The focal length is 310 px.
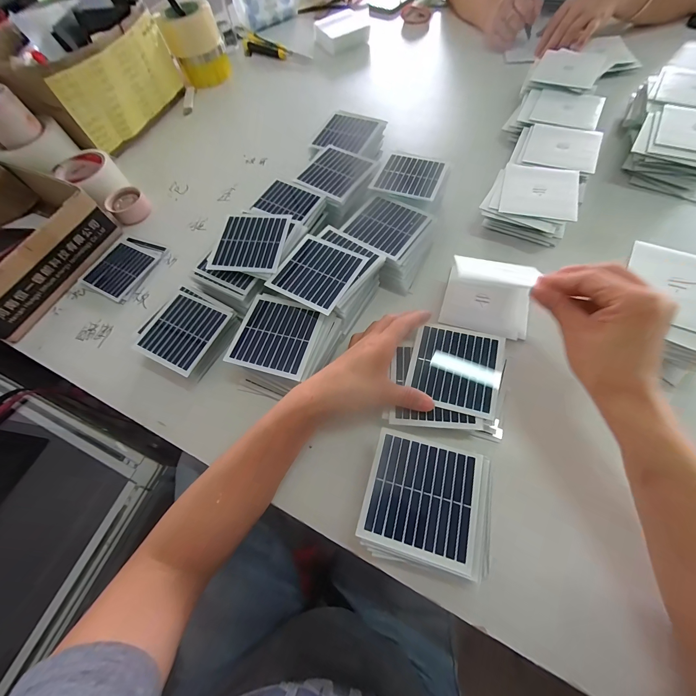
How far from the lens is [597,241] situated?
16.34 inches

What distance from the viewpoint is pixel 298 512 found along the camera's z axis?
0.299 m

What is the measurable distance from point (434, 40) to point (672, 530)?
1025 mm

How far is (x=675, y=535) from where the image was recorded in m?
0.213

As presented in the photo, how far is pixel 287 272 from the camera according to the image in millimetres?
364

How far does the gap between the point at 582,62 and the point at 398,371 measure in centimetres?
60.7

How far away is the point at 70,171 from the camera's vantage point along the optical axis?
535 mm

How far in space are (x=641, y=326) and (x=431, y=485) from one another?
19.5 cm

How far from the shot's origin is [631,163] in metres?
0.436

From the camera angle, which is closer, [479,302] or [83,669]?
[83,669]

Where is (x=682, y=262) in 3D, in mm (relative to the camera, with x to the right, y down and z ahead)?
(335, -85, 306)

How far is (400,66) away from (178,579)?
3.365 feet

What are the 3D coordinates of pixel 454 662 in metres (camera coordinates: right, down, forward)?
(0.139, 0.411, 0.400)

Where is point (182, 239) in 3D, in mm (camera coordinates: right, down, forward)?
(-261, -171, 483)

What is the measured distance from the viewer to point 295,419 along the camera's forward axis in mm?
271

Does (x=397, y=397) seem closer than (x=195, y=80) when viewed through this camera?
Yes

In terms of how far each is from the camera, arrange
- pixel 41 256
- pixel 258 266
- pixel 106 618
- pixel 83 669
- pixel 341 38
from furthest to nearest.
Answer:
pixel 341 38 > pixel 41 256 > pixel 258 266 > pixel 106 618 > pixel 83 669

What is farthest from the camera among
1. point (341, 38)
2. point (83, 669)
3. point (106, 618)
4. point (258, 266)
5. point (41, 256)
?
point (341, 38)

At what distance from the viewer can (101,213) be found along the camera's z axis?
0.464 meters

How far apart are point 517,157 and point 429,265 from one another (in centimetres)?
21.0

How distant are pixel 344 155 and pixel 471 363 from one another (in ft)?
1.172

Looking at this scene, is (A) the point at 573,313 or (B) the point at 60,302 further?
(B) the point at 60,302

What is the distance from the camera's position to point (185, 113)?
65.4 centimetres
